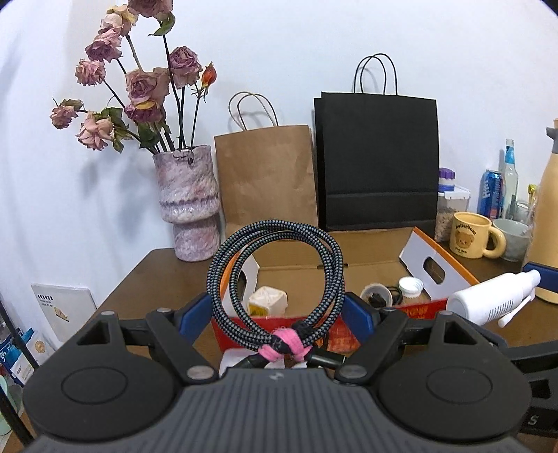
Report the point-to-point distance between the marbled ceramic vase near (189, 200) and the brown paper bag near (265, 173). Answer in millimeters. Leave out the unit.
169

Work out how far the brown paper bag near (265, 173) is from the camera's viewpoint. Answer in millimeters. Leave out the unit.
540

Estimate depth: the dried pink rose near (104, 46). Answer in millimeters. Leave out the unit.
267

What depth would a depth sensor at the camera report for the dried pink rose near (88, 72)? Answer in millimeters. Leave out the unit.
341

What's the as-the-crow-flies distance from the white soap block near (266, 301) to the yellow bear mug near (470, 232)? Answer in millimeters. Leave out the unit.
443

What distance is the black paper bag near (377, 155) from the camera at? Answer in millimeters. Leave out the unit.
475

